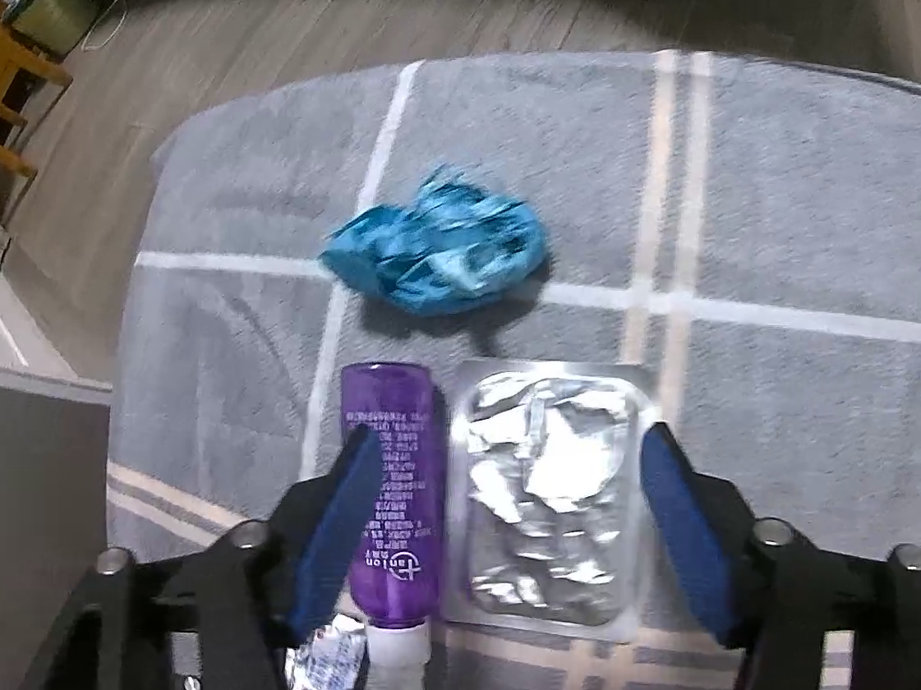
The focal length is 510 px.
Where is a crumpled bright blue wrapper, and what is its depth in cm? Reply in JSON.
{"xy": [436, 255], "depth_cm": 15.5}
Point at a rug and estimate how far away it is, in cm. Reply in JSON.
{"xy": [805, 233], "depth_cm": 16.3}
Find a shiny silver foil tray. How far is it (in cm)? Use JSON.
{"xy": [548, 498], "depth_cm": 15.3}
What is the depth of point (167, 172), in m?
0.24
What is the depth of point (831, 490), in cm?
14.1
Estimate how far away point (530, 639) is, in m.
0.15
